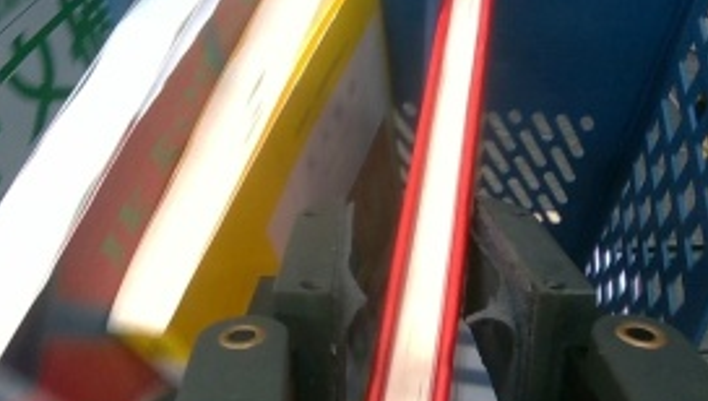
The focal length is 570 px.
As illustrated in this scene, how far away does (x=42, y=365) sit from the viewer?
0.095 metres

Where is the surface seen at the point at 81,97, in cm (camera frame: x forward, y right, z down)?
(12.5, -6.0, -2.3)

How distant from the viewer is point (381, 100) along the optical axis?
0.753 feet

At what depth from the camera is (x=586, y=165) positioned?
27.8 cm

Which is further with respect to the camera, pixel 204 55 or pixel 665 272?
pixel 665 272

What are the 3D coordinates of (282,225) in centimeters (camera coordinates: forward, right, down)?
(15.7, -2.0, 0.7)

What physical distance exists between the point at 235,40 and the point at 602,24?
142 millimetres

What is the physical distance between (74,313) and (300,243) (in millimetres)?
49

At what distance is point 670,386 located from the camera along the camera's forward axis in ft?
0.198

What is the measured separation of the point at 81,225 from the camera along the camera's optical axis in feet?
0.349

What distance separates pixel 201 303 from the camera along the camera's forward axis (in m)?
0.121

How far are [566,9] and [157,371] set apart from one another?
0.191 meters

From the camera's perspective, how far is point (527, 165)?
28.8 centimetres

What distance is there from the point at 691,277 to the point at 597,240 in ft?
0.415

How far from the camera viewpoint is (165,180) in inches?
5.21

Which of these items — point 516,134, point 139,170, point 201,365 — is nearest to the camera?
point 201,365
